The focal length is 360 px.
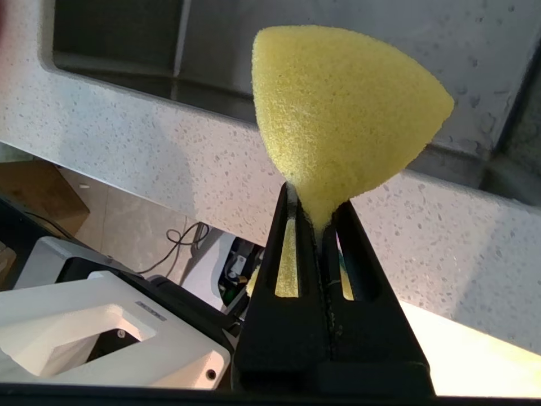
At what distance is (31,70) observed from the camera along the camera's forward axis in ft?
1.335

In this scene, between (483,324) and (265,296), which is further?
(483,324)

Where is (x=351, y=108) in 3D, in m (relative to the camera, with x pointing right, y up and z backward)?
(0.023, 0.026, -0.101)

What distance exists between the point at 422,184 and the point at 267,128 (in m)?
0.211

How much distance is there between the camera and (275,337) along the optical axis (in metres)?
0.077

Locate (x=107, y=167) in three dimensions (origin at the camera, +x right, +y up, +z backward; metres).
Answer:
(-0.172, 0.038, -0.388)

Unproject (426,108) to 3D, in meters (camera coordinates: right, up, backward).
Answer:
(0.046, 0.028, -0.107)

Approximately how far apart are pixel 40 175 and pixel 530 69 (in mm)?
1697

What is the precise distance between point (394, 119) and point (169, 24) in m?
0.539

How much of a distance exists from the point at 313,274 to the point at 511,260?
0.243m

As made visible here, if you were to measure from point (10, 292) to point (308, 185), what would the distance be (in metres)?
0.320

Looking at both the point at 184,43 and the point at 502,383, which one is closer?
the point at 184,43

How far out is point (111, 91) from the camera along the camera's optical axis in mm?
371

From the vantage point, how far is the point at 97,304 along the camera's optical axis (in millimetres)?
369

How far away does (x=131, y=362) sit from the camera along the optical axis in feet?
0.995

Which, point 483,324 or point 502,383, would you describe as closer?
point 483,324

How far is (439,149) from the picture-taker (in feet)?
1.534

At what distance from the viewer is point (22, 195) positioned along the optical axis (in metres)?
1.414

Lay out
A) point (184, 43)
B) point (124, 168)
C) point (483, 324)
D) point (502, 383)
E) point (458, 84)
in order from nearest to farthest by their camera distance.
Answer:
1. point (483, 324)
2. point (124, 168)
3. point (458, 84)
4. point (184, 43)
5. point (502, 383)

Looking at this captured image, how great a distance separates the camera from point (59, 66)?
423 mm

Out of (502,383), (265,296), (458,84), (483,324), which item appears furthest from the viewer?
(502,383)

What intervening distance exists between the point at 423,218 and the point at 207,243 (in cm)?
91.6

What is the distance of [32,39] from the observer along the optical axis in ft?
1.318
